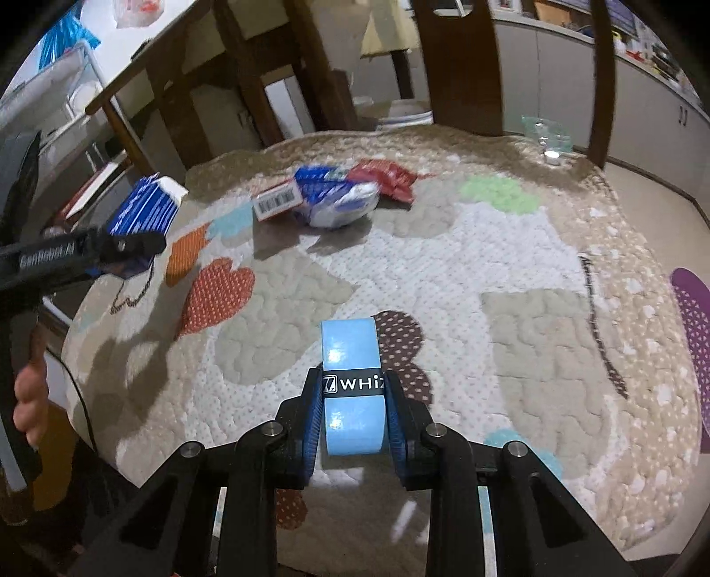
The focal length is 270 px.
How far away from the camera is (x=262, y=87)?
10.37 inches

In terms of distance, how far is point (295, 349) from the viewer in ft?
0.583

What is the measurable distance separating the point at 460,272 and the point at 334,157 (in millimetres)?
253

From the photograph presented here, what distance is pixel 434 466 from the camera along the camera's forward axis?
6.5 centimetres

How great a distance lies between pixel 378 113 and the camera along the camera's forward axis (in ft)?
2.607

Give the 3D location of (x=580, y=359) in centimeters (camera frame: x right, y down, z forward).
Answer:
(14.3, 3.3, 12.1)

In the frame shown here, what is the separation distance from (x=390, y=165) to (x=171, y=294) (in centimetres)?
26.8

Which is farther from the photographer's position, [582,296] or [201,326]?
[201,326]

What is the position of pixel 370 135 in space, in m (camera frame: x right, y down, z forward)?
(0.028, -0.227, 0.310)

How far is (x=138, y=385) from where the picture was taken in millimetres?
195

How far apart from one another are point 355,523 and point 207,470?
0.097m

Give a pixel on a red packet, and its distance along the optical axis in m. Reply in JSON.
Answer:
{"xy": [385, 177], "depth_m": 0.228}

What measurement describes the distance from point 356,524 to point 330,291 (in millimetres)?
157

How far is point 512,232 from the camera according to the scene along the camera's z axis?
0.634ft

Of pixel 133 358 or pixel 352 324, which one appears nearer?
pixel 352 324

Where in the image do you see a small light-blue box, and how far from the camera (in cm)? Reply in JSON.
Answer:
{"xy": [352, 391], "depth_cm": 10.4}

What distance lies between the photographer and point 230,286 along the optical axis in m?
0.230

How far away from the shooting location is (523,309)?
0.502 ft

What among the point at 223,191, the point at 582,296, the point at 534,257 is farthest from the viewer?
the point at 223,191
